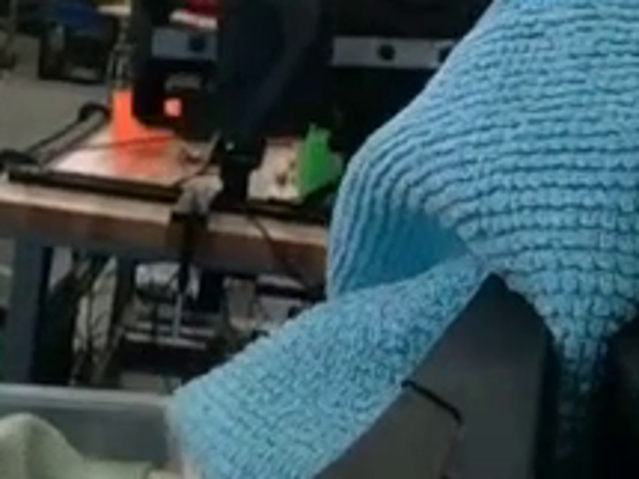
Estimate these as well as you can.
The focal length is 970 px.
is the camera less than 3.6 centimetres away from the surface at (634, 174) No.
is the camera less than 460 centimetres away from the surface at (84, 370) Yes.
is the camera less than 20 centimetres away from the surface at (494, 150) Yes.
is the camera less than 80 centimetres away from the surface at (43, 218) No.
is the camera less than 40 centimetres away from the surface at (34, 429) No.
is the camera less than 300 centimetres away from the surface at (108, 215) Yes.
